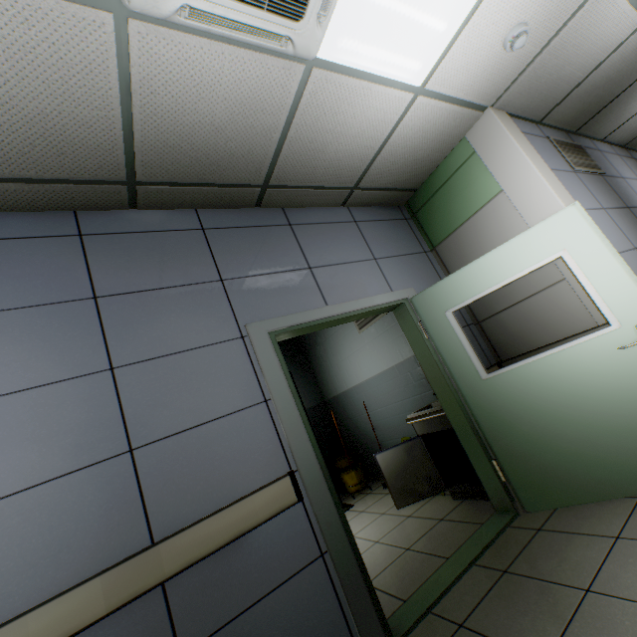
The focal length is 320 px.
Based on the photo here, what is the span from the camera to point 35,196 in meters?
2.00

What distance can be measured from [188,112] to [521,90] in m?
2.95

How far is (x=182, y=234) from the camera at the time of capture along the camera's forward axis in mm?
2482

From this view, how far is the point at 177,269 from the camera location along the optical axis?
234 cm

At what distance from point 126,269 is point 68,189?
1.93ft

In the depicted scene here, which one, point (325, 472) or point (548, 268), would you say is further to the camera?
point (548, 268)

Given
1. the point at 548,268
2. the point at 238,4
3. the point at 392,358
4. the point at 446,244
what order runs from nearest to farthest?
the point at 238,4, the point at 548,268, the point at 446,244, the point at 392,358

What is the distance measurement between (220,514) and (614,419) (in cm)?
275

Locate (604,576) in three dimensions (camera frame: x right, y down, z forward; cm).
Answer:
(157, 141, 174)

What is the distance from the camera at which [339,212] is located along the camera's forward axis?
3412 millimetres

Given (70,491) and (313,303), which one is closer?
(70,491)

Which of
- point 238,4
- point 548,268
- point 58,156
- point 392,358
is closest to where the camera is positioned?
point 238,4

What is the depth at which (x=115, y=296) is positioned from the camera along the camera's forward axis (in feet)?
6.81

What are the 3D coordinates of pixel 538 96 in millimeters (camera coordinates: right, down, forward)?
(2144, -2164, 3098)

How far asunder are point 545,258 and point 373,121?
68.8 inches

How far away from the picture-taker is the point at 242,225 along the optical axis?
2.77 meters

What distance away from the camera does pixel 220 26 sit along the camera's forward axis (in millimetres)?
1554

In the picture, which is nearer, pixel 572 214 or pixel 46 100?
pixel 46 100

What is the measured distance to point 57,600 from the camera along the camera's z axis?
53.9 inches

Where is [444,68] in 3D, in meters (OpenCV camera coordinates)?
(0.93, -1.85, 2.36)

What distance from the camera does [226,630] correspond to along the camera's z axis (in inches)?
63.0

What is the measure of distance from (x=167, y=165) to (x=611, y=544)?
3.72 metres

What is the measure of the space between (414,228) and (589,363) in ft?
7.38
